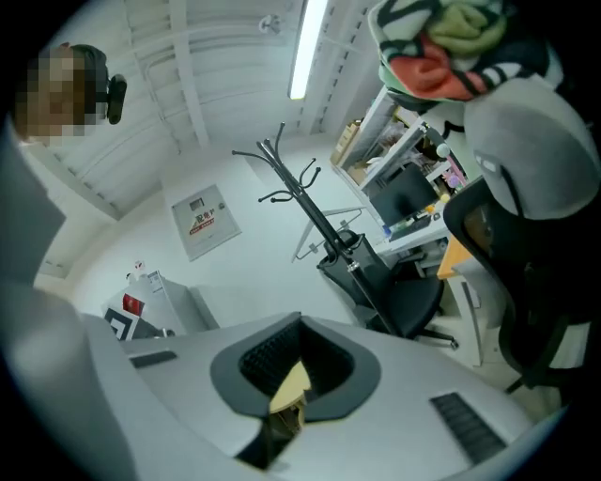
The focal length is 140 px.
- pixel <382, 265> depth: 45 inches
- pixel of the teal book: no teal book in view
